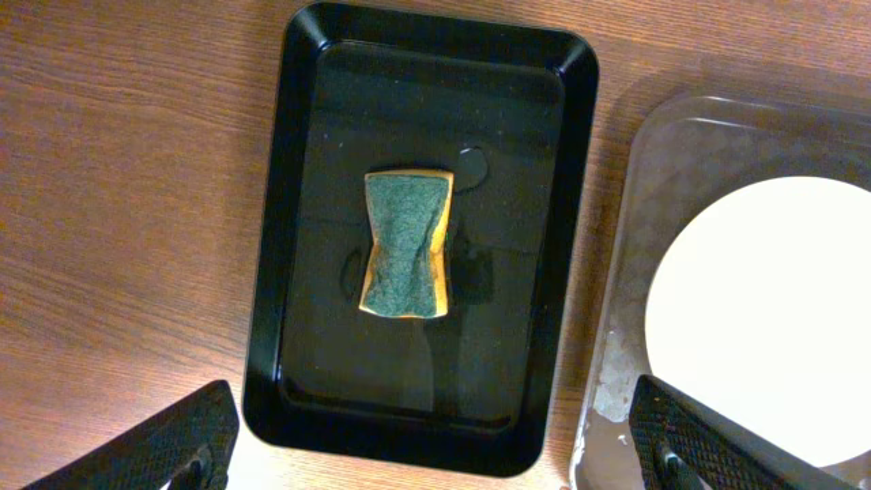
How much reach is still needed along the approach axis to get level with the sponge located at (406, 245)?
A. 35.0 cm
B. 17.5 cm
B.
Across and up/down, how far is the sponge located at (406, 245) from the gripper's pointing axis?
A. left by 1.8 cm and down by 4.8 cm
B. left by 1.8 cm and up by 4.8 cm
A.
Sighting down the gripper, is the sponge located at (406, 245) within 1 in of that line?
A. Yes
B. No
B.
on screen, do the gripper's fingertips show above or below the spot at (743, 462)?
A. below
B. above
B.
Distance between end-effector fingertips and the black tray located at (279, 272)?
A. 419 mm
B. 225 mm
B.
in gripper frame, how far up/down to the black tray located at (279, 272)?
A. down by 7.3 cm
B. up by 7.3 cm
A.
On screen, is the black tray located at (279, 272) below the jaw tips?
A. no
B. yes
A.
